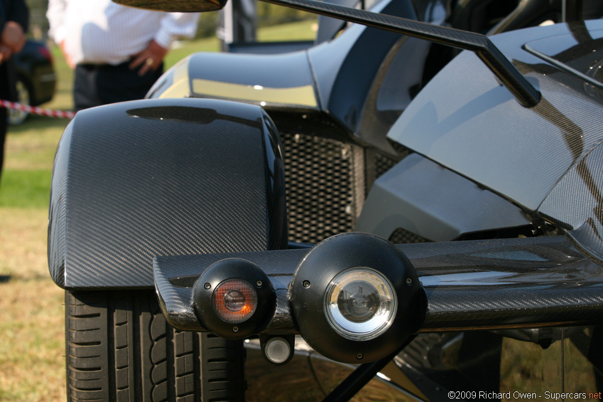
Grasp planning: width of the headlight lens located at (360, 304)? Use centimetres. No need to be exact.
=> roughly 8 cm
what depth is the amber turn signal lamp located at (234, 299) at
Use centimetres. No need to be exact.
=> roughly 119 cm
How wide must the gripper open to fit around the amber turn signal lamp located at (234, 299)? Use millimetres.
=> roughly 97 mm
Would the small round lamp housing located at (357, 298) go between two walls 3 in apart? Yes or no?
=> no
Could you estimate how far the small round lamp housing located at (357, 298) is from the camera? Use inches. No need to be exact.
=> roughly 46 in
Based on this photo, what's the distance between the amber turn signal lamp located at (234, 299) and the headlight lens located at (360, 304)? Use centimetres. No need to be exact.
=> roughly 15 cm
